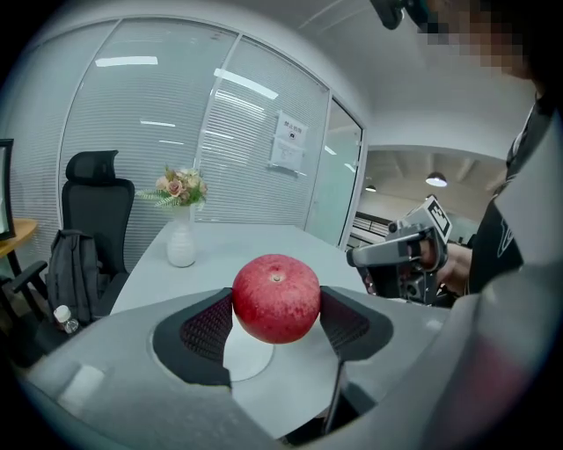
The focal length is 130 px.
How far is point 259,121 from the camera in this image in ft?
2.910

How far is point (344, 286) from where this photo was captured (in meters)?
0.429

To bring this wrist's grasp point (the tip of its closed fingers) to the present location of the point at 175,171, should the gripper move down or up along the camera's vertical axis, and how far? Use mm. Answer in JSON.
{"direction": "up", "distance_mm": 195}

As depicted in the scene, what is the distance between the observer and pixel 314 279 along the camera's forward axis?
9.0 centimetres

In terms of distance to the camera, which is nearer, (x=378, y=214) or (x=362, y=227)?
(x=362, y=227)

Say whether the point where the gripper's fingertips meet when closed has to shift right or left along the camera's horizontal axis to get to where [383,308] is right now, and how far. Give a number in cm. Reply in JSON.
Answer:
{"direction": "right", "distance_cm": 4.4}

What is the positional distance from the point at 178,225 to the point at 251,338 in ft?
1.199

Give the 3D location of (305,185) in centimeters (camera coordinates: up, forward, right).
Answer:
(38.8, 131.3, 25.5)

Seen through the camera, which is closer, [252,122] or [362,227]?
[252,122]

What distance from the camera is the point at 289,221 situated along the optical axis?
131.0cm

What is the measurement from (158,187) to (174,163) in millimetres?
622

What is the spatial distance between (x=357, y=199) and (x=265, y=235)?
178.4 cm

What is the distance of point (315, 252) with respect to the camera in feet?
2.328

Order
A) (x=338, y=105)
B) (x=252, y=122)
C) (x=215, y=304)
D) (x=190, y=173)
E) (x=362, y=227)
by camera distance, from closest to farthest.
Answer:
(x=215, y=304)
(x=190, y=173)
(x=252, y=122)
(x=338, y=105)
(x=362, y=227)

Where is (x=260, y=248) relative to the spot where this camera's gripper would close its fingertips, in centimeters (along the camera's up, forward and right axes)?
(-6.8, 53.4, -10.6)

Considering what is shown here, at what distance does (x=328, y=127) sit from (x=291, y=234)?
133.6 cm

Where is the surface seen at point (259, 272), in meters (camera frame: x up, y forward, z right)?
(-0.034, 0.087, -0.015)

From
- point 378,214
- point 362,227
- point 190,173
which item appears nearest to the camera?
point 190,173

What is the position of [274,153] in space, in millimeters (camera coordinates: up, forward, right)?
(585, 1024, -55)

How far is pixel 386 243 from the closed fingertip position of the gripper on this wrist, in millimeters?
129

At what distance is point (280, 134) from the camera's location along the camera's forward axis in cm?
100.0

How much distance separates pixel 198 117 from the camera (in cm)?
66.0

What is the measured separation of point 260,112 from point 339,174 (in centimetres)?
120.5

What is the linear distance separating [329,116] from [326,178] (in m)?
0.742

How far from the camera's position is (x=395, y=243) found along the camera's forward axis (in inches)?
5.21

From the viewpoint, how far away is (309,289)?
0.082m

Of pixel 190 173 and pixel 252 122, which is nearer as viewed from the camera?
pixel 190 173
